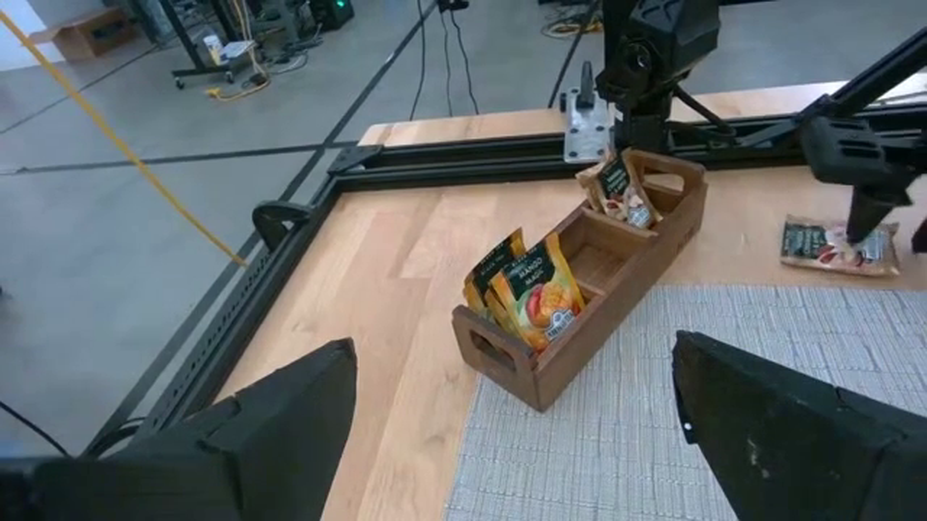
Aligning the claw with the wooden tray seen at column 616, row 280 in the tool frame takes 97 mm right and 71 mm down.
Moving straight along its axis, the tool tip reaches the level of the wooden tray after 221 mm.
